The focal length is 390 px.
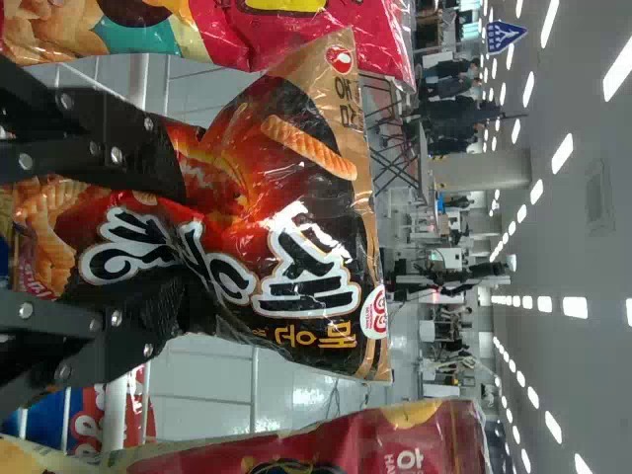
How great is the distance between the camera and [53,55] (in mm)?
192

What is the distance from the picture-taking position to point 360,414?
0.163 m

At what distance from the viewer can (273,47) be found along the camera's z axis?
8.38 inches

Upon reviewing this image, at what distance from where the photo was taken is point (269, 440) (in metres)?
0.171

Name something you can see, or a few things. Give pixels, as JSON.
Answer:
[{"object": "black bag", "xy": [296, 179]}]

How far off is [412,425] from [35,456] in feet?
0.585

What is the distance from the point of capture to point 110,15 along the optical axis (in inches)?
7.33

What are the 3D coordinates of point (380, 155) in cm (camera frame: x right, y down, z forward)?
(75.6, -99.7, 488.8)

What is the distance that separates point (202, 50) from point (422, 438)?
21.2 cm

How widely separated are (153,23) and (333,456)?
0.708 ft

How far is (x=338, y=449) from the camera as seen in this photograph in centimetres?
15.7

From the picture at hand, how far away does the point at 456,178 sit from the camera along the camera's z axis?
5.700 m

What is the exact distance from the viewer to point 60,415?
0.227 meters

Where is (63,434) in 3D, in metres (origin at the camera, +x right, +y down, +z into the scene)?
(-0.152, 0.118, 0.228)
